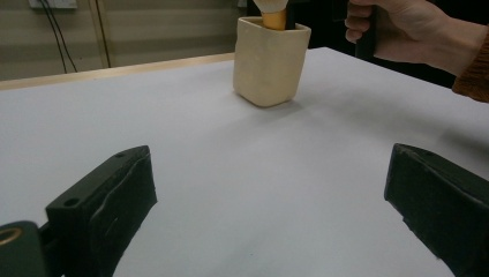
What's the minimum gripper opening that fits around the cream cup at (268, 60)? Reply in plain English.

Maybe 9.5 cm.

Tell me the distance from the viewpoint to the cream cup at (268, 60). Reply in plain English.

Roughly 31.9 cm from the viewpoint.

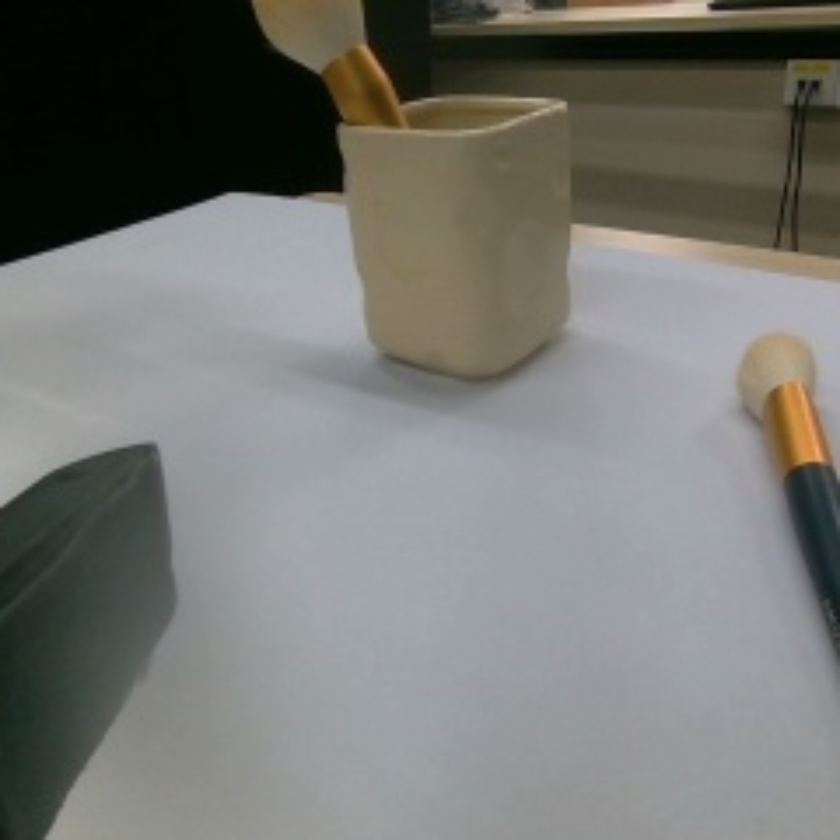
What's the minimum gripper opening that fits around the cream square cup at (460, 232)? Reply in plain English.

Maybe 9.7 cm.

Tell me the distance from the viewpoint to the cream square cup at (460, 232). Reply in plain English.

Roughly 30.2 cm from the viewpoint.

